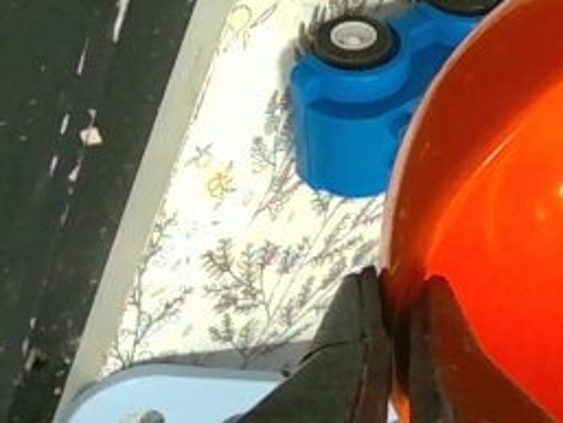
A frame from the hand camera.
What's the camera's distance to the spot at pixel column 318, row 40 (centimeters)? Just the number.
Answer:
30.8
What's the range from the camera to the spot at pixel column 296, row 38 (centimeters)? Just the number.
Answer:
31.0
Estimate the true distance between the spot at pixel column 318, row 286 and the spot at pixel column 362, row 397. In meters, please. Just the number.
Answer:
0.315
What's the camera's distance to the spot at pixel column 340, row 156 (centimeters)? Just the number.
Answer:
31.3
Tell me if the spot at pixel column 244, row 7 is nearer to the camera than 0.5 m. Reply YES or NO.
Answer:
YES
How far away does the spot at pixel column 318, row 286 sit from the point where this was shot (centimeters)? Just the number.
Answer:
40.6
